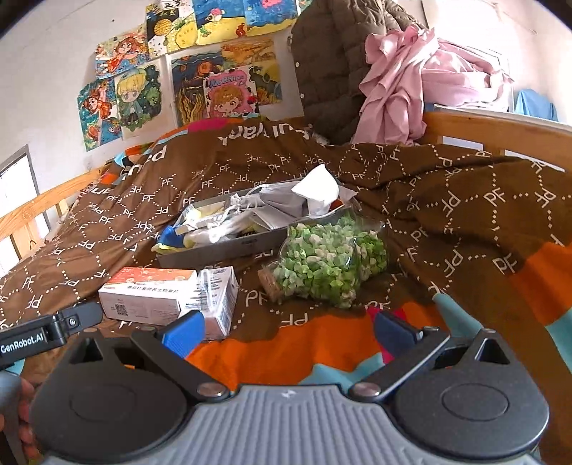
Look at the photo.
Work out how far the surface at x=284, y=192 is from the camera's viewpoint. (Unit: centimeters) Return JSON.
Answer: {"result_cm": 43.2}
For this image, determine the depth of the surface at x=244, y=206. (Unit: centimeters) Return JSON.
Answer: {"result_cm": 51.1}
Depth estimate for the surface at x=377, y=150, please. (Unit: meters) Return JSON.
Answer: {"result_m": 0.547}
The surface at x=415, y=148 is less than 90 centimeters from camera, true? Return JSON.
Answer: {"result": true}
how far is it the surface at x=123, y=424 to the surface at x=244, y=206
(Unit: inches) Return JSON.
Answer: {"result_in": 19.3}
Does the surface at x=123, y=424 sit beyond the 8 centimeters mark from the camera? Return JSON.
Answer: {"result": false}
